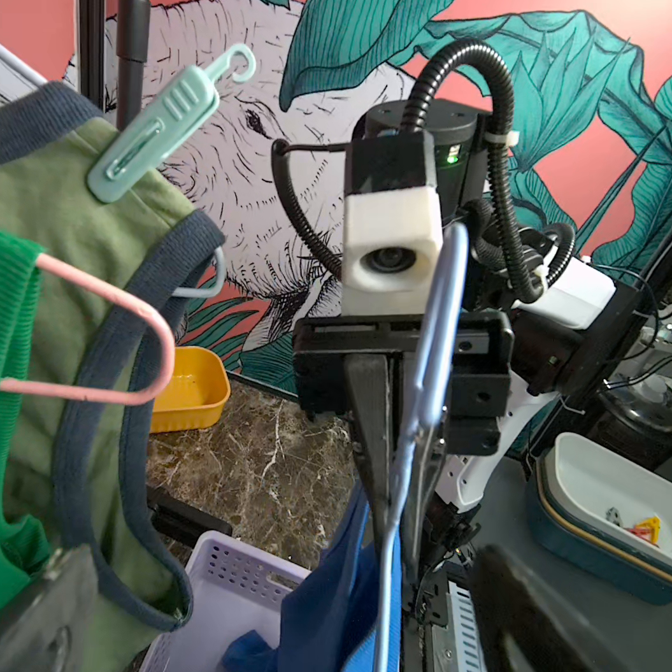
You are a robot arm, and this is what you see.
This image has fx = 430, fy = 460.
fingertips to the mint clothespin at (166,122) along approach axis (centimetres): 10.3
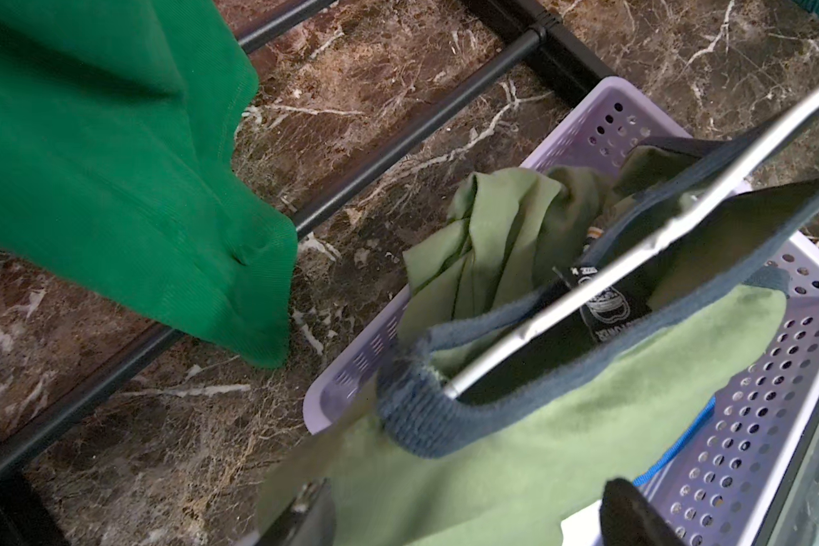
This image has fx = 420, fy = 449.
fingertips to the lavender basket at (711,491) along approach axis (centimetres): 13.3
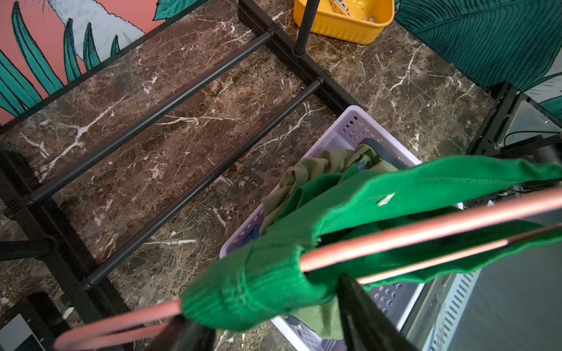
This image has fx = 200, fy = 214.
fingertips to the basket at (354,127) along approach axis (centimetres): 32.0
